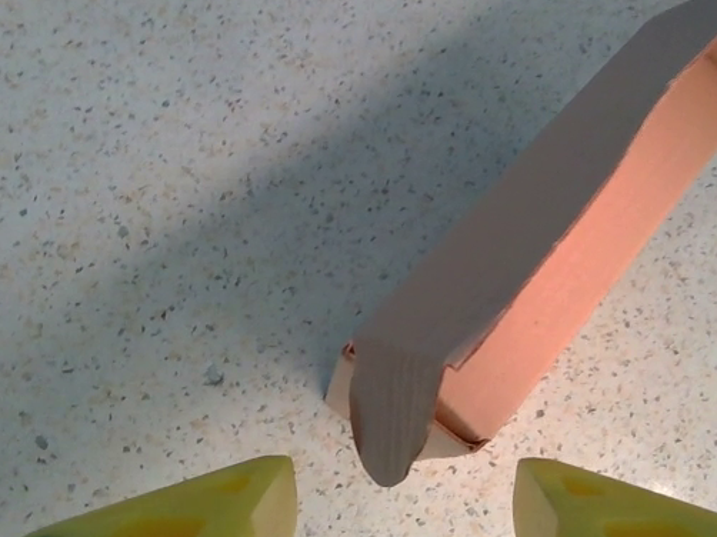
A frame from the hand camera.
### What's the camera's distance to the spot at <553, 82>? Report lengths in mm.
289 mm.

### i need the depth for the spot at <17, 260>
Report lengths in mm.
228 mm.

### So which is further, the spot at <589, 166> or the spot at <112, 160>?
The spot at <112, 160>.

### Estimate depth: the spot at <529, 109>. Report lengths in mm.
282 mm.

### Order the spot at <357, 412> and the spot at <82, 429> by distance to the camera: which is closest?
The spot at <357, 412>.

### The spot at <17, 260> to the spot at <112, 160>, how far? Report lengths in mm.
55 mm.

### Estimate the distance that separates the spot at <553, 82> and the spot at <529, 109>. Report lengths in mm.
24 mm.

### How far would I have to move to get from the spot at <357, 412> to the spot at <589, 166> in a straight line? Report lengths in mm.
84 mm.

